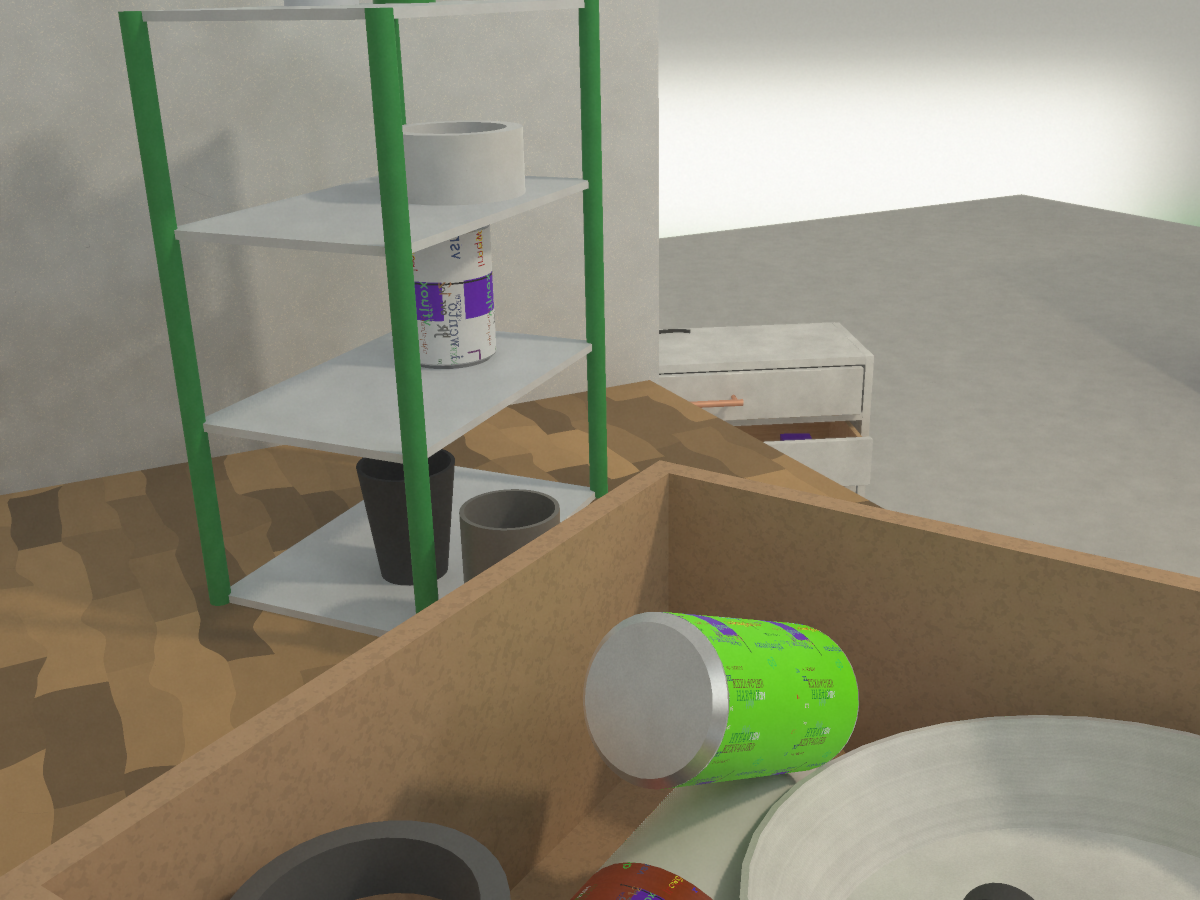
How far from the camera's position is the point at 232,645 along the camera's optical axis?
2.674 feet

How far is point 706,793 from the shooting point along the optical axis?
1.690 feet

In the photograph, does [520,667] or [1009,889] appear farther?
[520,667]

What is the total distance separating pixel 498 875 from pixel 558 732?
0.656 ft

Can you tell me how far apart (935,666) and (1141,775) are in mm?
106

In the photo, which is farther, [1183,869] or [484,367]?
[484,367]

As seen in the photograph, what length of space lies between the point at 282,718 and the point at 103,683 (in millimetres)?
402

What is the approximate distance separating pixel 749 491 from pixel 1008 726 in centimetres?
16.8

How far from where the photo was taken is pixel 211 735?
0.717 metres

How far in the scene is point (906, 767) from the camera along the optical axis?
1.767ft

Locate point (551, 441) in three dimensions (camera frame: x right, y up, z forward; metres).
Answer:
(-0.048, 0.008, 1.169)

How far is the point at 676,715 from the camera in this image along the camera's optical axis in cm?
44.0

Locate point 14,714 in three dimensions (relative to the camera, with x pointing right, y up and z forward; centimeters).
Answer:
(-36.5, -16.5, 74.2)

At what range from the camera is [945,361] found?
3629 millimetres

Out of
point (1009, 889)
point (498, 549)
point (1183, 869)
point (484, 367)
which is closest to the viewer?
point (1009, 889)

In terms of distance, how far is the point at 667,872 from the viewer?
1.535 feet

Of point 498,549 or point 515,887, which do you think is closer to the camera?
point 515,887

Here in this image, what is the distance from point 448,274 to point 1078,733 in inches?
21.84

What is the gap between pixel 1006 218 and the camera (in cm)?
576.5

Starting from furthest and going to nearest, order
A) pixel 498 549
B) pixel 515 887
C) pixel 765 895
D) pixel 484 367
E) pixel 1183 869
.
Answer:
pixel 484 367 → pixel 498 549 → pixel 515 887 → pixel 1183 869 → pixel 765 895

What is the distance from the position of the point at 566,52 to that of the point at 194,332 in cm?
45.1

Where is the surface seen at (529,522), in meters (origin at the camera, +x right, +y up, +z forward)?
(-0.048, -0.049, 0.813)

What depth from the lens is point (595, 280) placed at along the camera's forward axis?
96.7 centimetres
